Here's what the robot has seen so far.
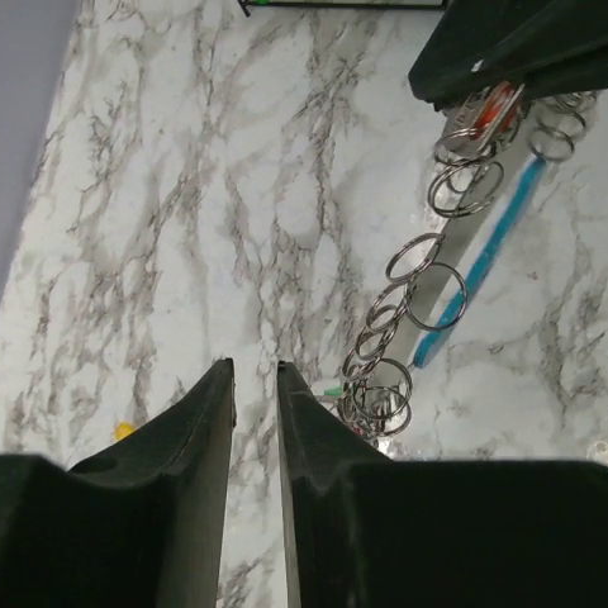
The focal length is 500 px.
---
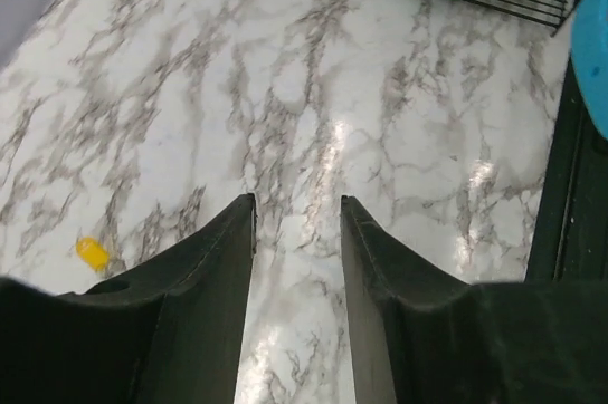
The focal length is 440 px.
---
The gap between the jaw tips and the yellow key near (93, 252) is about 17 inches.
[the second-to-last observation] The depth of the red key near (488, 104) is 5 inches.
